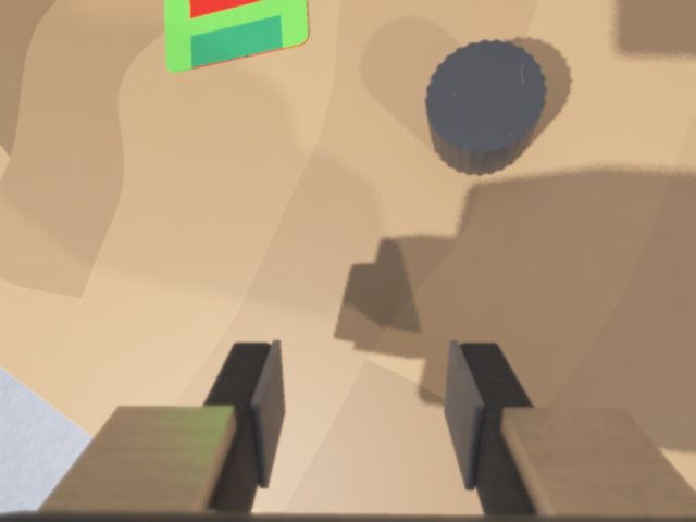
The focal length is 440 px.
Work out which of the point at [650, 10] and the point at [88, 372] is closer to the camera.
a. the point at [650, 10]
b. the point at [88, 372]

a

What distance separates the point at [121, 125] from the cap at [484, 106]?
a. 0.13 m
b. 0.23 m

a

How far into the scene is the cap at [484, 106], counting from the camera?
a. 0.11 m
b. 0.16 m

a

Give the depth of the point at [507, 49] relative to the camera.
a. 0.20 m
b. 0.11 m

b

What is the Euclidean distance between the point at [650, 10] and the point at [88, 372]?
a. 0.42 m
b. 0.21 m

b

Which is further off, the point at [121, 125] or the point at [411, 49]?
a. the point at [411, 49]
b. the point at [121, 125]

b

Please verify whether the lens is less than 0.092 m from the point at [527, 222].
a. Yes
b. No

b

